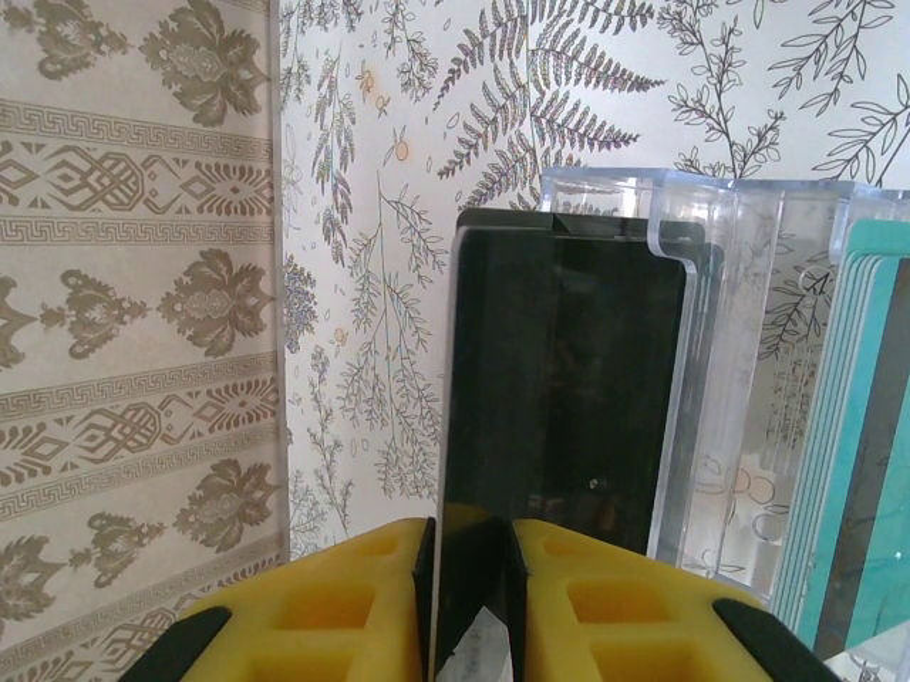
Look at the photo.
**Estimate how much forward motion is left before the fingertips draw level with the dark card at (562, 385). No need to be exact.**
26 millimetres

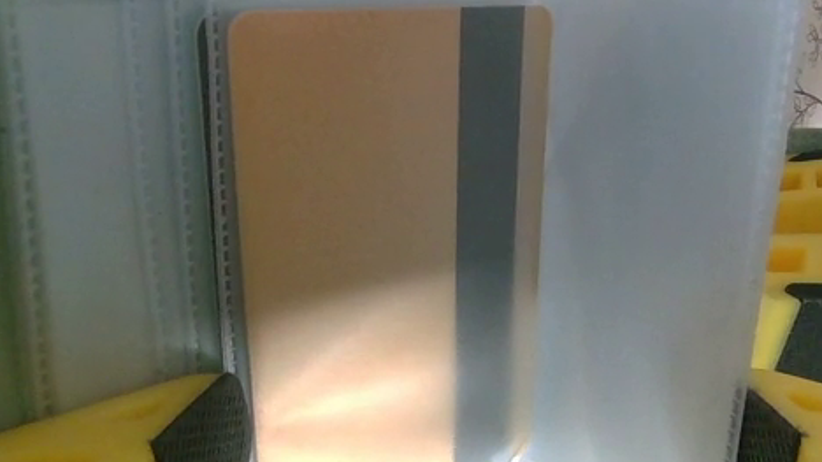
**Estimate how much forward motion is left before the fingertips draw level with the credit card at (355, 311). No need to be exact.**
13 millimetres

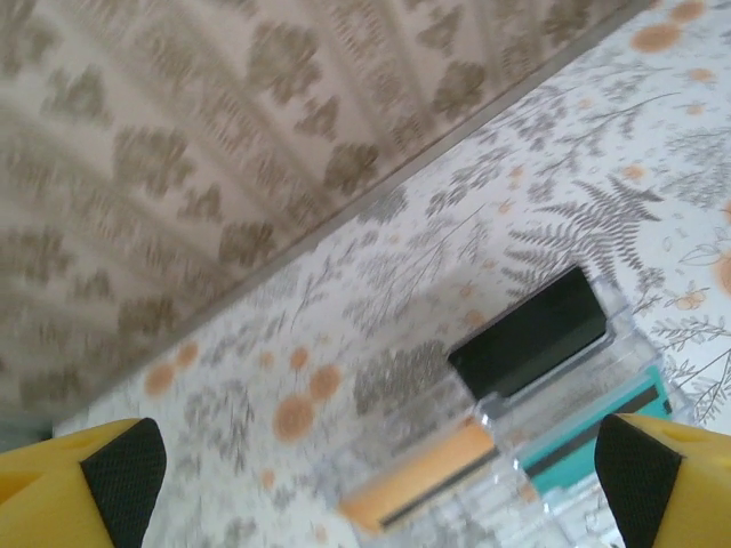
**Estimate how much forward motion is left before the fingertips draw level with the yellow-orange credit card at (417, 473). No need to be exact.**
110 millimetres

